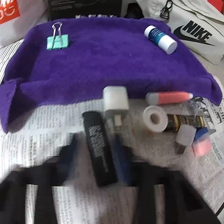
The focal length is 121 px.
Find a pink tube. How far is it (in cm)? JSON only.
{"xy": [168, 97], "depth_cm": 13.9}
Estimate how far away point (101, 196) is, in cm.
9.3
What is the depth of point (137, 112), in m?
0.142
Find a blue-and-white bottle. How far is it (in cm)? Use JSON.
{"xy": [159, 36], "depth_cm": 19.7}
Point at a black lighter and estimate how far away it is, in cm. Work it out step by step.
Location: (99, 146)
Endpoints: (88, 150), (109, 145)
Apparent size = √((109 - 88)² + (150 - 145)²) = 22 px
True size ≈ 2.0 cm
Depth = focal length × true size / apparent size = 121 × 2.0 / 22 = 11.0 cm
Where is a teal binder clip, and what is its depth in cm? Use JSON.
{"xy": [57, 42], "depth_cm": 20.0}
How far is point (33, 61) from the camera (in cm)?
18.5
